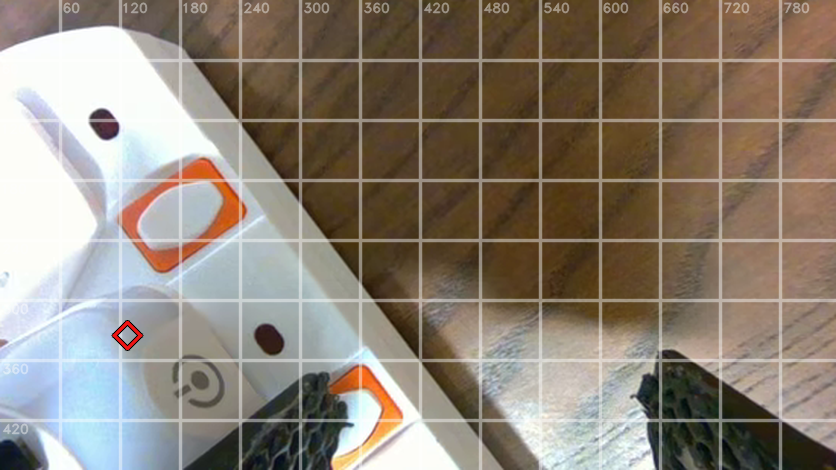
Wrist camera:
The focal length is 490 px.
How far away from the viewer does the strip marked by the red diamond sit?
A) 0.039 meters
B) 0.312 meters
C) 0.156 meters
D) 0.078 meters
D)

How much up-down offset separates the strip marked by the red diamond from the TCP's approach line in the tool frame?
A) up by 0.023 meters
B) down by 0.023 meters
A)

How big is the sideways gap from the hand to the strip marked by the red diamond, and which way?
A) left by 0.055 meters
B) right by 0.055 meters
A)

